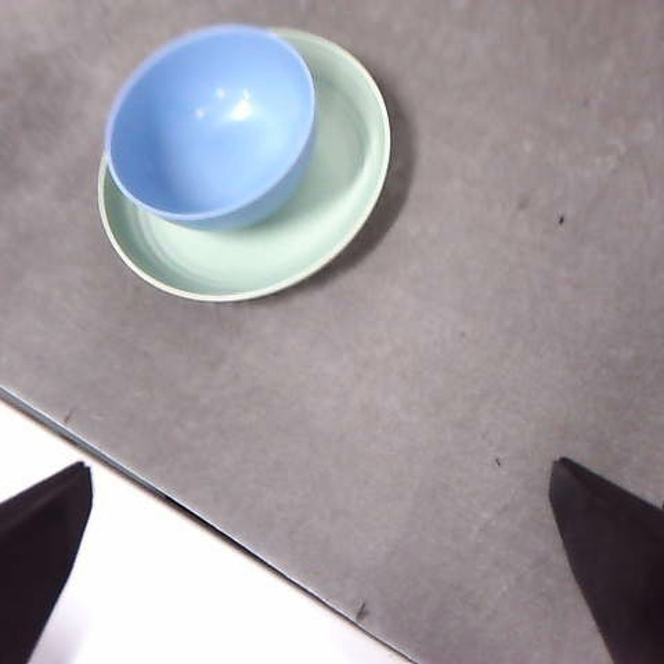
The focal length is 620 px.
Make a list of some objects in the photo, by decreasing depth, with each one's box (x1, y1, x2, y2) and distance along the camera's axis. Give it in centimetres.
1. blue bowl: [107, 25, 315, 230], 43.1 cm
2. light green plate: [98, 29, 390, 302], 40.6 cm

